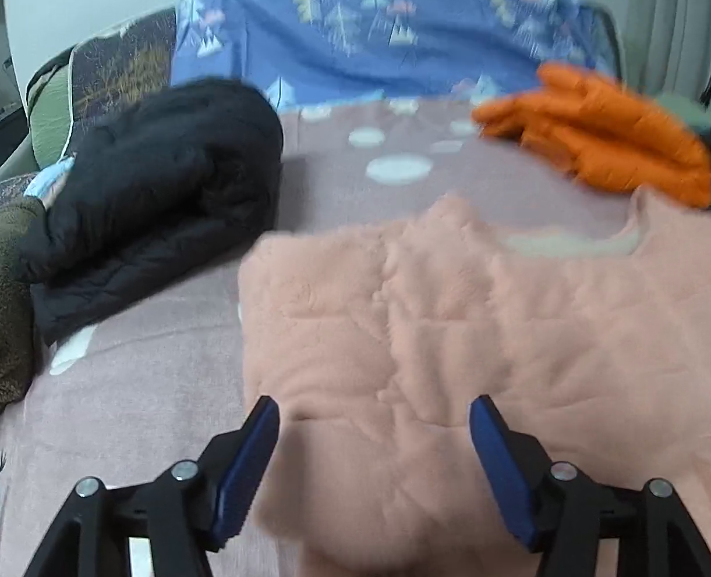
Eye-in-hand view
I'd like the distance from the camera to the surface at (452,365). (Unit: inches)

5.7 inches.

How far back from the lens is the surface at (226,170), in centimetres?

21.7 centimetres.

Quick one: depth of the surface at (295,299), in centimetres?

16.1 centimetres.

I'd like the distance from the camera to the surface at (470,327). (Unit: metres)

0.156 metres.

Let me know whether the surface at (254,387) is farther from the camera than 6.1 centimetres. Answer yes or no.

Yes.

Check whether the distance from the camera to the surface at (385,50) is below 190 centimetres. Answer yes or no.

Yes.

